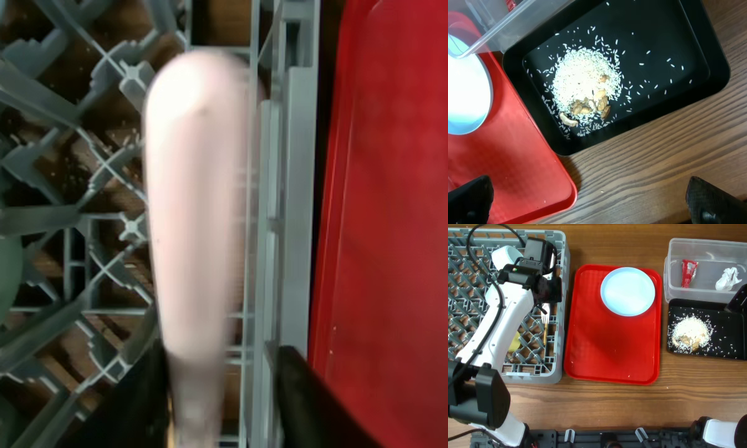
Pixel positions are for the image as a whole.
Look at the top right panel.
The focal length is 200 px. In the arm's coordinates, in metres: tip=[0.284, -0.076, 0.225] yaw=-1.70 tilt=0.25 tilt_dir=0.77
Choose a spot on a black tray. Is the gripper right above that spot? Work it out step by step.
Black tray: at (691, 56)
Where the gripper would land: (619, 95)
Error right in the picture ~ 0.095 m
Error up in the picture ~ 0.060 m
Picture right, in the arm's axes = (cos(yaw), sin(yaw)) = (cos(-1.70), sin(-1.70)) = (-0.129, -0.992)
Picture up, in the arm's axes = (-sin(yaw), cos(yaw)) = (0.992, -0.129)
Move = error right * picture right + error up * picture up = 0.095 * (-0.129, -0.992) + 0.060 * (0.992, -0.129) = (0.047, -0.102) m
New position = tip + move = (0.284, -0.076) + (0.047, -0.102) = (0.331, -0.178) m
Distance to move = sqrt(0.047**2 + (-0.102)**2) = 0.112 m
Lined up (within 0.02 m)? 0.112 >= 0.02, so no
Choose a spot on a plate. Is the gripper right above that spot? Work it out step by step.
Plate: at (448, 87)
Where the gripper would land: (619, 95)
Error right in the picture ~ -0.322 m
Error up in the picture ~ 0.000 m
Picture right, in the arm's axes = (cos(yaw), sin(yaw)) = (cos(-1.70), sin(-1.70)) = (-0.129, -0.992)
Picture up, in the arm's axes = (-sin(yaw), cos(yaw)) = (0.992, -0.129)
Move = error right * picture right + error up * picture up = -0.322 * (-0.129, -0.992) + 0.000 * (0.992, -0.129) = (0.042, 0.319) m
New position = tip + move = (0.284, -0.076) + (0.042, 0.319) = (0.326, 0.243) m
Distance to move = sqrt(0.042**2 + 0.319**2) = 0.322 m
Lined up (within 0.02 m)? 0.322 >= 0.02, so no
